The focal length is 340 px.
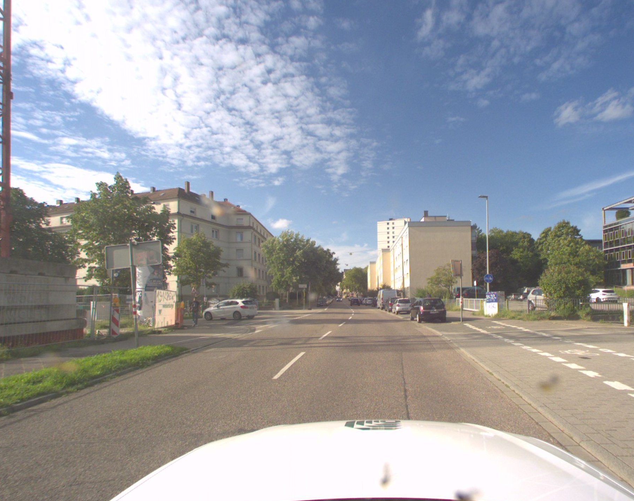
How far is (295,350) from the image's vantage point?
31.8 feet

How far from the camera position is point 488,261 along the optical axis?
59063mm

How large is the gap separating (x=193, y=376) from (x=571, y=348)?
30.0 feet

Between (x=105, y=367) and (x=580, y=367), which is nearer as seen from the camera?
(x=580, y=367)

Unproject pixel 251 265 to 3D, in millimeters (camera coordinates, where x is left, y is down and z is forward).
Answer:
(10837, 2709, 61657)

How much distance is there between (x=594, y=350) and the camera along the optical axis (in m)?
7.27

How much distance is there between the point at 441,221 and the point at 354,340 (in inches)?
2331

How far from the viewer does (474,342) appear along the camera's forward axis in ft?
31.8

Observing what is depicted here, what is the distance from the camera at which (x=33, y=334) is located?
13.0m

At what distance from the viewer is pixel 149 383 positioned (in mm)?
6944

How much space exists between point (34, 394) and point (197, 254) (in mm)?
28238

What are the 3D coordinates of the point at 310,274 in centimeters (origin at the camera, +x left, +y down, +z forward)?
(62, 344, 4906)

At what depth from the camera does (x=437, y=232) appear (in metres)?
64.9

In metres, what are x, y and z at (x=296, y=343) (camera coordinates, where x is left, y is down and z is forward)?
(0.61, 3.07, 11.33)

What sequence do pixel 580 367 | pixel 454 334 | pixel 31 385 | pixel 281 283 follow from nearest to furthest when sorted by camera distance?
pixel 580 367
pixel 31 385
pixel 454 334
pixel 281 283

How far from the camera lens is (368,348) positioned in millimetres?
9416

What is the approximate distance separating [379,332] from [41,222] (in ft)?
98.6

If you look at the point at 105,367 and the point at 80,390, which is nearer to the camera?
the point at 80,390

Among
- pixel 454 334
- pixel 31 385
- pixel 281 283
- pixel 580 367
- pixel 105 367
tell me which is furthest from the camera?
pixel 281 283

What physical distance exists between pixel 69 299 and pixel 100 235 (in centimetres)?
865

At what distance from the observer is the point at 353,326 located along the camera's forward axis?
1779 centimetres

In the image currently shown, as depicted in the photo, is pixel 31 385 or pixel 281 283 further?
pixel 281 283

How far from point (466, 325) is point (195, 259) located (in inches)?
1070
